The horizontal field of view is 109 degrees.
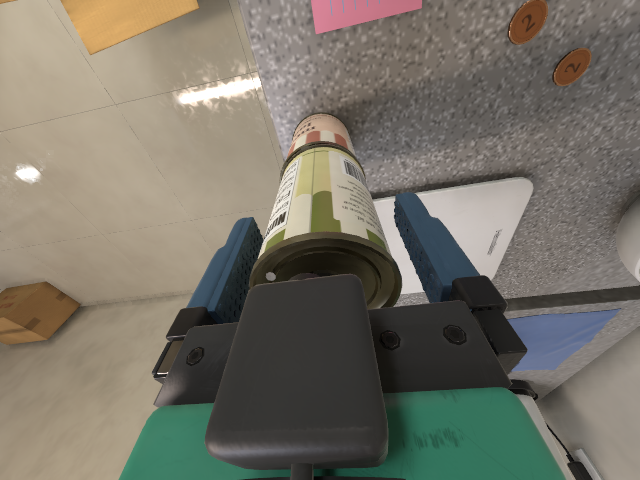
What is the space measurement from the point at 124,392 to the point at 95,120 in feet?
4.632

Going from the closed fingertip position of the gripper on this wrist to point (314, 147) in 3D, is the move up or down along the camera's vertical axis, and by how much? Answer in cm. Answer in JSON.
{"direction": "up", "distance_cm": 4.3}

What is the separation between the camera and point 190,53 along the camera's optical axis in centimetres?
85.2

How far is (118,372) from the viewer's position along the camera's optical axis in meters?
1.375

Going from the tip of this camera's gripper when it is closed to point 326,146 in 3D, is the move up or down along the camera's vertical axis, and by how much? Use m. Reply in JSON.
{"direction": "up", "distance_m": 0.043}

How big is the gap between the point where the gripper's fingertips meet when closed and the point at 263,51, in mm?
152

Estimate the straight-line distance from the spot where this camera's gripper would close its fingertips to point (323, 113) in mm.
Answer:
125

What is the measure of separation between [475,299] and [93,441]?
184.2cm

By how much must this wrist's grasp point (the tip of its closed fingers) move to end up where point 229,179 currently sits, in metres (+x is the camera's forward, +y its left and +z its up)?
(1.045, 0.469, 0.300)

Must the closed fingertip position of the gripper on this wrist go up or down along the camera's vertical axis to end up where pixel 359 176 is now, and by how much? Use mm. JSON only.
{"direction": "up", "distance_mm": 21}

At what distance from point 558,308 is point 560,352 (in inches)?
7.95

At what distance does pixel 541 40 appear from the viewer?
0.173 metres

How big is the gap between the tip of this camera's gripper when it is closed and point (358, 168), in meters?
0.036

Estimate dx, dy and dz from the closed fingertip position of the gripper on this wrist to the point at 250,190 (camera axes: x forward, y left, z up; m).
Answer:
(1.084, 0.373, 0.252)

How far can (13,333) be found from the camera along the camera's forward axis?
158.7 centimetres

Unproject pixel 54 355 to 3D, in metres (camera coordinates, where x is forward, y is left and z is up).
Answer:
(1.560, 1.822, -0.792)

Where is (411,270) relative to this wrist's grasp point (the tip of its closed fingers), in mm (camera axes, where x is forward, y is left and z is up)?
(182, -122, -53)

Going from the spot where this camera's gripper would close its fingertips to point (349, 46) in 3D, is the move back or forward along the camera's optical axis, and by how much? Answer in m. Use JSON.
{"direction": "forward", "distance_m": 0.048}

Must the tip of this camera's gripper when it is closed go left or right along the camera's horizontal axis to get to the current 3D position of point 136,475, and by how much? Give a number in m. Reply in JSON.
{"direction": "left", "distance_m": 0.036}

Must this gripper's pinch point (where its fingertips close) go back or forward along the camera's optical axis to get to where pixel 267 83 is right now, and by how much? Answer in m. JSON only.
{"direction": "forward", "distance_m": 0.063}
